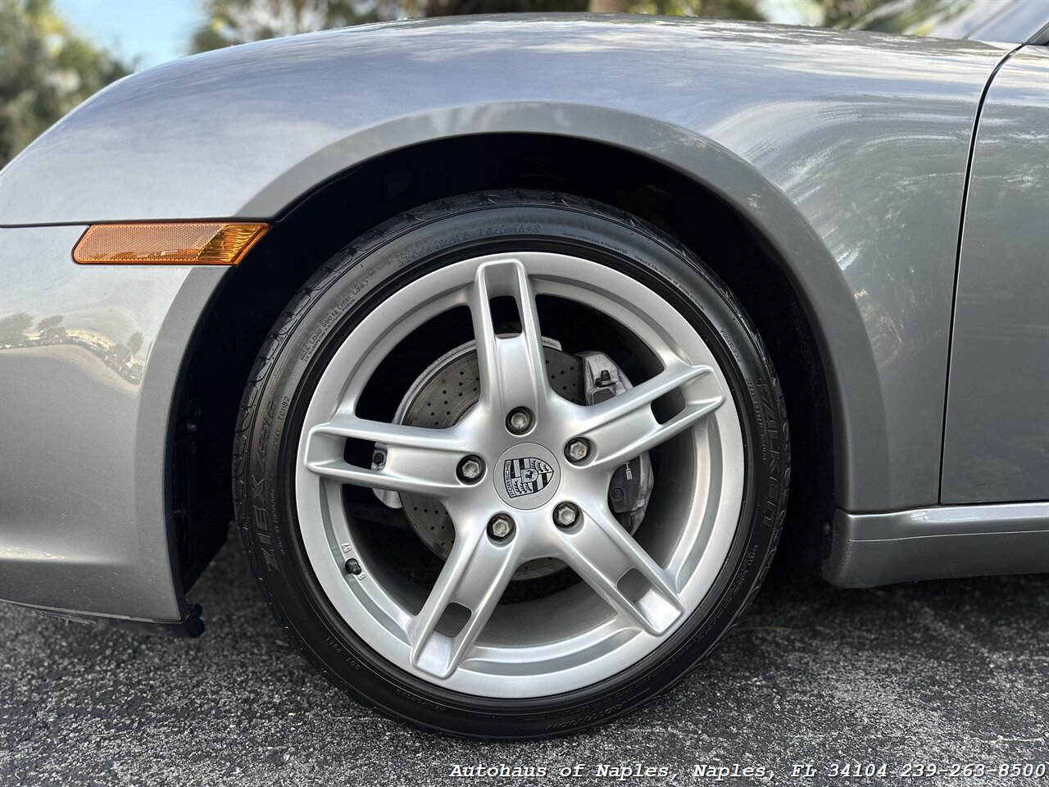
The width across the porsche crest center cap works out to 0.08 m.
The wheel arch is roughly 0.74 m across.
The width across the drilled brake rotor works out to 0.26 m.
